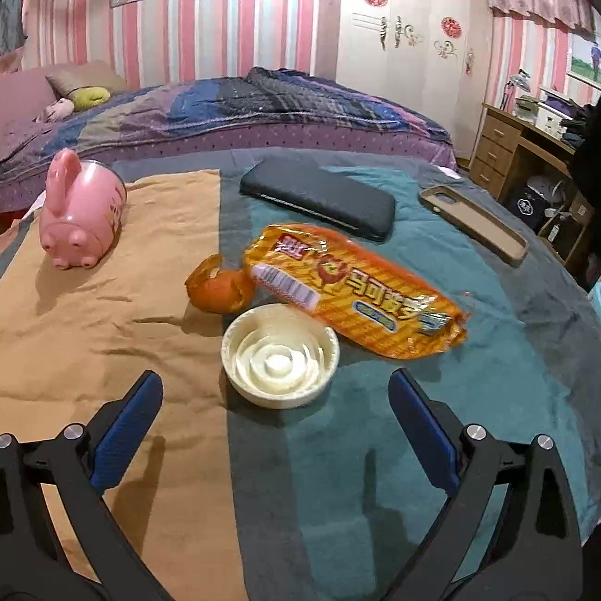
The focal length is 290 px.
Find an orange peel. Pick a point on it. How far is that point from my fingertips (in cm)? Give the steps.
Where the fingertips would meet: at (273, 368), depth ≈ 13.1 cm
Orange peel: at (218, 289), depth ≈ 16.6 cm
Ahead = object depth - fingertip depth = 16.6 - 13.1 = 3.5 cm
Right of the fingertips ≈ -3.2 cm
Down from the fingertips ≈ -3.7 cm
Total distance = √(ahead² + right² + down²) = √(3.5² + (-3.2)² + (-3.7)²) = 6.0 cm
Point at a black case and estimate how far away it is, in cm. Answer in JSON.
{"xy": [317, 198], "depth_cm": 25.7}
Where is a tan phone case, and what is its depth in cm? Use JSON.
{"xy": [474, 222], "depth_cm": 27.0}
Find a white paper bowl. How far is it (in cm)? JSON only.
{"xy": [279, 356], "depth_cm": 15.2}
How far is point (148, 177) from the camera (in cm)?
29.6
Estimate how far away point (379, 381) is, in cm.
14.6
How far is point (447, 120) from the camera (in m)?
1.86
